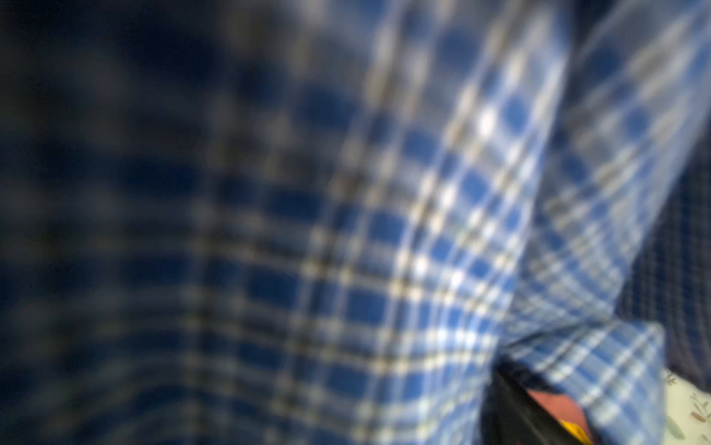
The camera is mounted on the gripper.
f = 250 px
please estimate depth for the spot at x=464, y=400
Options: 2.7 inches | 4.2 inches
2.7 inches
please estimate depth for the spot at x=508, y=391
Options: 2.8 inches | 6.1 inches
2.8 inches
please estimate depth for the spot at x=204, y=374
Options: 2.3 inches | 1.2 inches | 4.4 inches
2.3 inches
